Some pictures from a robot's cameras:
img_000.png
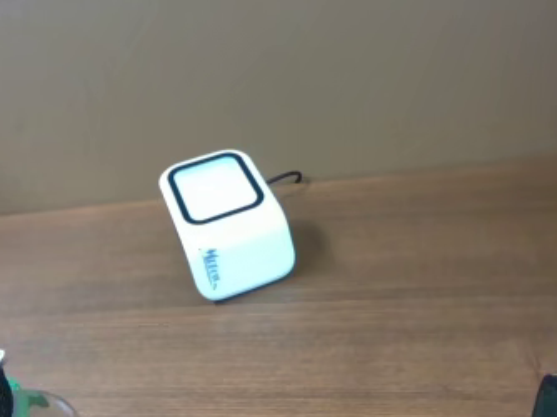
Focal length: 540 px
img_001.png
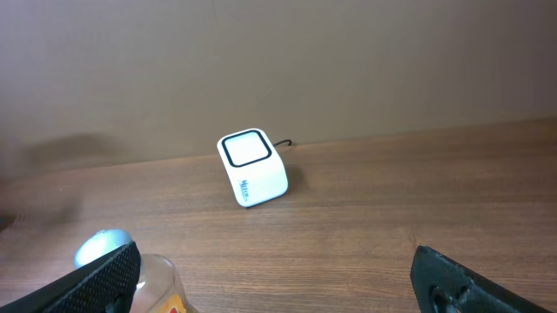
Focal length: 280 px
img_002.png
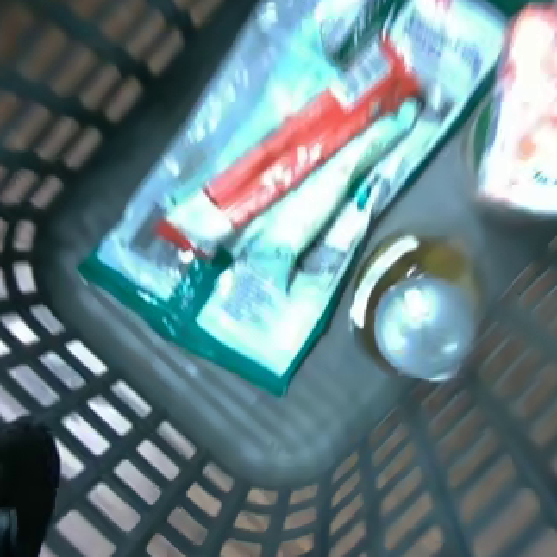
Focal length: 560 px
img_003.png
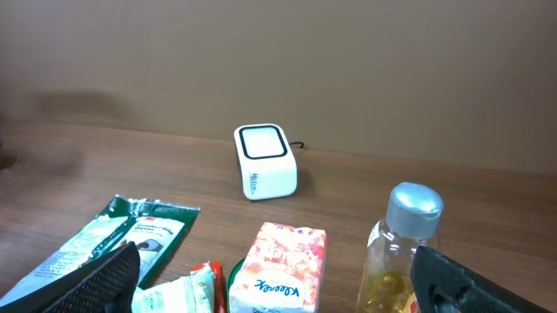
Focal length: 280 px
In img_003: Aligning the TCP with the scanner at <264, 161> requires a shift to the left.
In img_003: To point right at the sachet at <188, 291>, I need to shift 0.08 metres to the left and 0.15 metres down.
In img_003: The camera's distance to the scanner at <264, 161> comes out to 0.45 metres.
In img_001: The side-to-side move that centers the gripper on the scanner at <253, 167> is 0.04 metres to the left.
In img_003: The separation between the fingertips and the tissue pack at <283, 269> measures 0.10 metres.
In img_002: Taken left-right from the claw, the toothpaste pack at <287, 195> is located 0.03 metres to the left.
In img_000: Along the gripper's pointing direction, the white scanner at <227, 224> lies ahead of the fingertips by 0.33 metres.
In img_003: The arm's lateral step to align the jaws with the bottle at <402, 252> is 0.08 metres to the right.
